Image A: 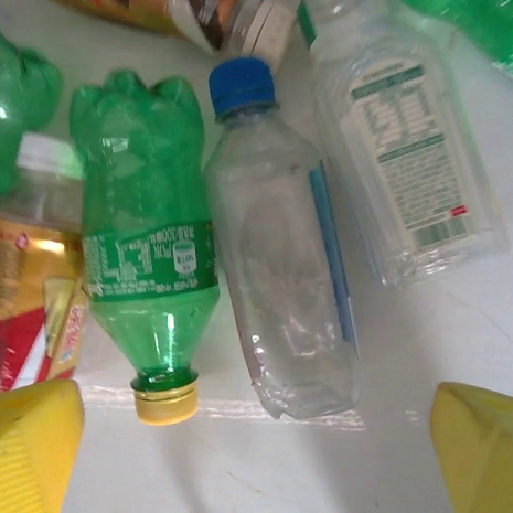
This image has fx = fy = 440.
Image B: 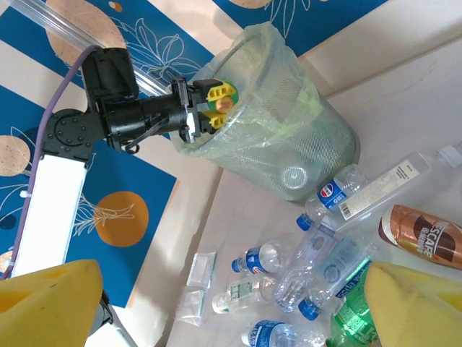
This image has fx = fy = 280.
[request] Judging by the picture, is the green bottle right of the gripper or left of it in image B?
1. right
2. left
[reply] 1
